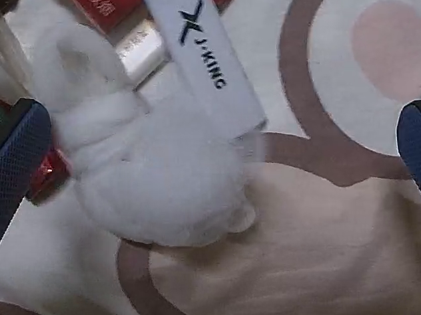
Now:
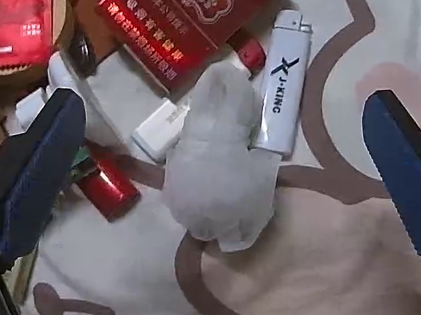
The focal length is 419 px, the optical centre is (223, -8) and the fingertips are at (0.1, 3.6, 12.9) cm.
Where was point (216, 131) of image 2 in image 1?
[170, 93]
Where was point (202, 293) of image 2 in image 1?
[153, 299]
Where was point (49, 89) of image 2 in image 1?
out of view
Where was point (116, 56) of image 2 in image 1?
out of view
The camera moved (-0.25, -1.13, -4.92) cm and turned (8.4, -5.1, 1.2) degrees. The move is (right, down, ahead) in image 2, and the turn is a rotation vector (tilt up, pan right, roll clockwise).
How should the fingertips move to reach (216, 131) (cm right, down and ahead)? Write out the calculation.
Same point in image 1: (170, 93)
Lens distortion: too large to triangulate
Estimated depth ≈ 15.9 cm
Right of the camera ≈ -0.3 cm
Down from the camera ≈ 5.5 cm
From the fingertips = (right, down, depth) - fingertips = (-0.3, 5.5, 15.9) - (0.1, 3.6, 12.9) = (-0.4, 1.9, 3.0) cm
If I closed now, would that point be between the fingertips? no
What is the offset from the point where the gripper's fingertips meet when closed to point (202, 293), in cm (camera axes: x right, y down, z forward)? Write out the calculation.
Same point in image 1: (153, 299)
Lens distortion: noticeable, but triangulation still works here
With the camera's turn undone = (153, 299) rotated by (-8.4, 5.1, -1.2) degrees = (192, 402)
Shift in y = 402 - 293 = 109 px
Pixels from centre = 402 - (-8) = 410 px
Depth = (focal length * move down - pixels from centre * move ahead) / shift = (419 * (-1.13) - 410 * (-4.92)) / 109 = (-473.47 - (-2017.2)) / 109 = 1543.73 / 109 = 14.2 cm
Right of the camera ≈ -0.9 cm
Down from the camera ≈ 12.6 cm
From the fingertips = (right, down, depth) - fingertips = (-0.9, 12.6, 14.2) - (0.1, 3.6, 12.9) = (-1.0, 9.0, 1.3) cm
If I closed now, would that point be between the fingertips? no
